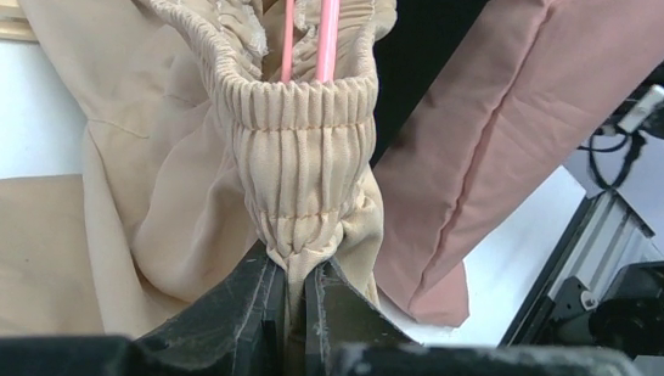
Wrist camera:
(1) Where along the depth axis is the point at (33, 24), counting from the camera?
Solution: 425 millimetres
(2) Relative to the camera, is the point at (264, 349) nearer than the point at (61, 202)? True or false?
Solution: true
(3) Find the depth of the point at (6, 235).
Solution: 372 millimetres
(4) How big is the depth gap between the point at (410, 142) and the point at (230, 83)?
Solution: 250 millimetres
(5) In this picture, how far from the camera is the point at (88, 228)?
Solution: 383 millimetres
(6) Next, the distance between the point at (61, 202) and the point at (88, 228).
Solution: 43 millimetres
